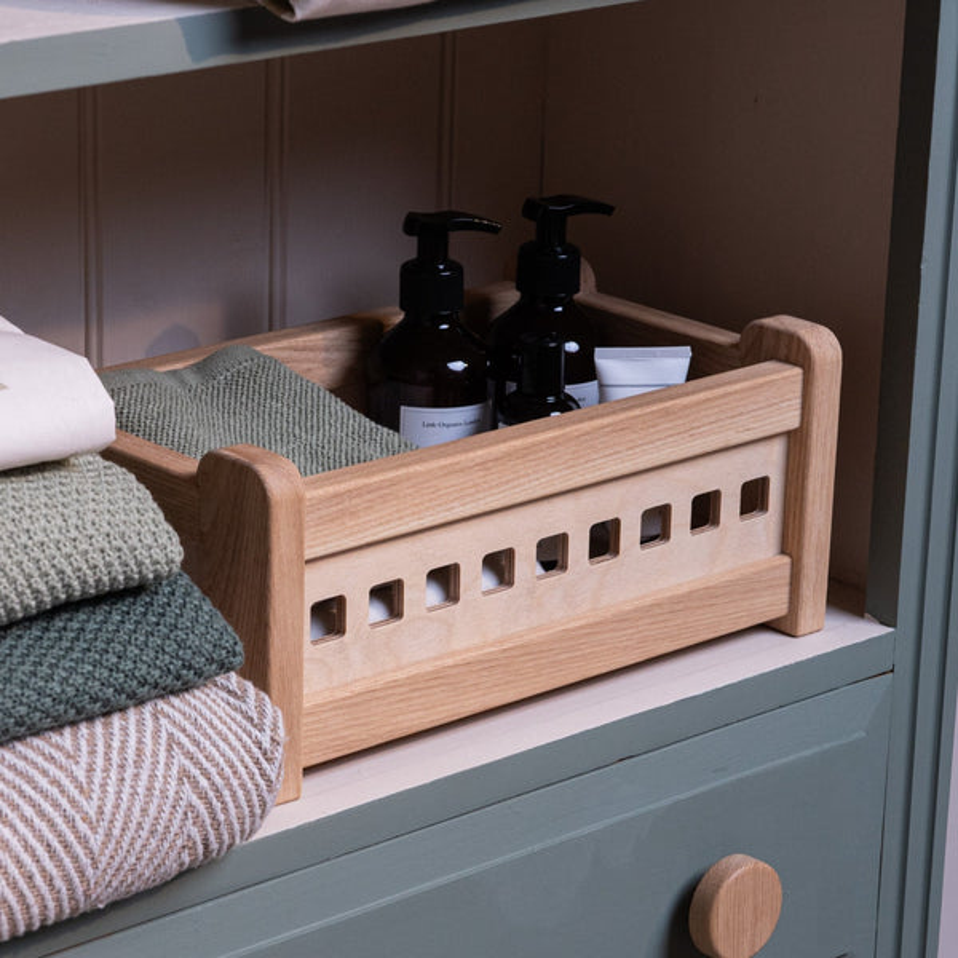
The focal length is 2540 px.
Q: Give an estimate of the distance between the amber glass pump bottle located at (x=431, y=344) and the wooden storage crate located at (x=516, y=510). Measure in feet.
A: Roughly 0.5 ft
